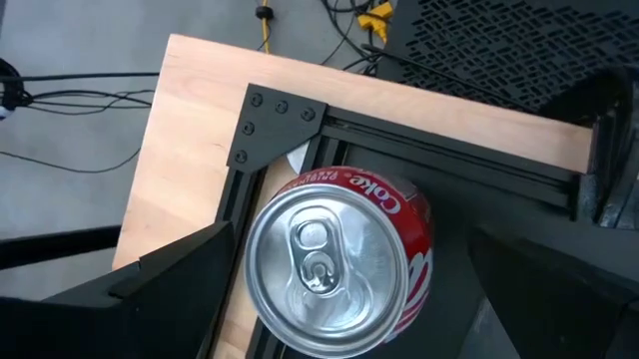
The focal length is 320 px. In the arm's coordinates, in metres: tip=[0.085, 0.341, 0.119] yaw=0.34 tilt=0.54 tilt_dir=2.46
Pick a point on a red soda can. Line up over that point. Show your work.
Red soda can: pixel (334, 263)
Going straight down, the gripper lands at: (352, 238)
Offset right in the picture ≈ -0.003 m
Offset up in the picture ≈ -0.008 m
Picture right, in the arm's axes = (cos(yaw), sin(yaw)) = (cos(0.34), sin(0.34)) = (0.943, 0.333)
Picture up, in the arm's axes = (-sin(yaw), cos(yaw)) = (-0.333, 0.943)
Move = offset right · picture right + offset up · picture up = -0.003 · (0.943, 0.333) + (-0.008) · (-0.333, 0.943) = (0.000, -0.009) m
Target = tip + move = (0.085, 0.341) + (0.000, -0.009) = (0.085, 0.332) m
Length of the move = √(0.000² + (-0.009)²) = 0.009 m
Lined up before moving (within 0.02 m)? 0.009 < 0.02, so yes
